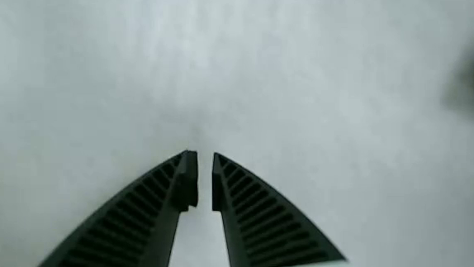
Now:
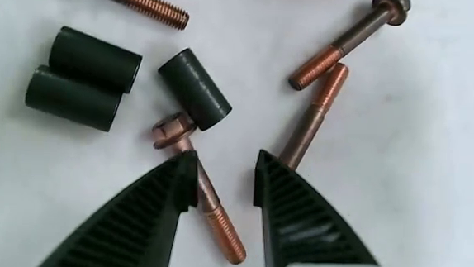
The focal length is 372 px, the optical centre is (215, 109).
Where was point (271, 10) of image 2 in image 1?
out of view
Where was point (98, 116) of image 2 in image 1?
out of view
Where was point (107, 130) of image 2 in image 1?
out of view
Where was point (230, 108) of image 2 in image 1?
out of view
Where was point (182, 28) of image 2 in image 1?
out of view
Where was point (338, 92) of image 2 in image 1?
out of view
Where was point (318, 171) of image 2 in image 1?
out of view
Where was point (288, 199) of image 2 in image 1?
on the gripper
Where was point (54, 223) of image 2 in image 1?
out of view
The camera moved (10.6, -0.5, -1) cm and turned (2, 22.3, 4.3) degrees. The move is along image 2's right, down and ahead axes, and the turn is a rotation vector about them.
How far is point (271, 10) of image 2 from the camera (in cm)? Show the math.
In image 1: out of view, so can't triangulate
Estimated depth ≈ 19.0 cm
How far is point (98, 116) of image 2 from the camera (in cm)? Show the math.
In image 1: out of view, so can't triangulate
Estimated depth ≈ 15.2 cm
